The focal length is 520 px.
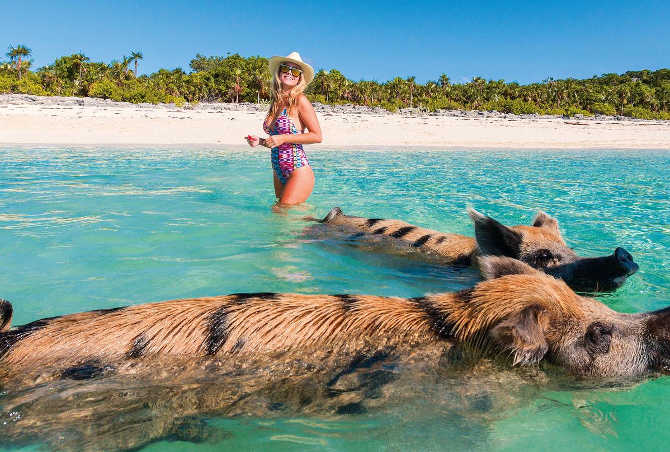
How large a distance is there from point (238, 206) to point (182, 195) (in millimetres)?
1650

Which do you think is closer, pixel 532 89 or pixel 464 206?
pixel 464 206

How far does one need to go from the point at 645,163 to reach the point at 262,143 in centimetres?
2171

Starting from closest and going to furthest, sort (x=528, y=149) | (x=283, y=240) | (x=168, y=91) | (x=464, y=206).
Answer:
1. (x=283, y=240)
2. (x=464, y=206)
3. (x=528, y=149)
4. (x=168, y=91)

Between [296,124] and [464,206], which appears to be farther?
[464,206]

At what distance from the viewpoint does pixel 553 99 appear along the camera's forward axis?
67.7 metres

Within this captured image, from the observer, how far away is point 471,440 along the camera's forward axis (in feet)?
7.69

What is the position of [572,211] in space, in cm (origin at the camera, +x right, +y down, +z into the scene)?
(425, -27, 926)

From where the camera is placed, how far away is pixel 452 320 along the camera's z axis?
2751mm

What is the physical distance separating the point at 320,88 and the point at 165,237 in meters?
69.6

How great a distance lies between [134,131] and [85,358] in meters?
28.3

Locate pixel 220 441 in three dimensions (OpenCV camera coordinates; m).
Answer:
(-0.49, 0.91, 2.31)

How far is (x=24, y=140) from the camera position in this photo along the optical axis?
78.1 feet

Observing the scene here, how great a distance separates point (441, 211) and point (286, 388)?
7.08 metres

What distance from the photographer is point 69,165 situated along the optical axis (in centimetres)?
1544

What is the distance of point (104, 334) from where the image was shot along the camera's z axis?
2515mm

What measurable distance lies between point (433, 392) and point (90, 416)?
153cm

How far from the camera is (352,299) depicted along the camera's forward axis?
2907mm

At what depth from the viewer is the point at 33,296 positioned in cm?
418

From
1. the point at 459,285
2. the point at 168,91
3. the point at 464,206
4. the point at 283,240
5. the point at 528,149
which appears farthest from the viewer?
the point at 168,91

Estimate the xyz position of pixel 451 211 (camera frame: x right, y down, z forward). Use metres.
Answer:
(2.06, -0.27, 9.23)

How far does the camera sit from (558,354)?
2.68 m

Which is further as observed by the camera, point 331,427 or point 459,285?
point 459,285
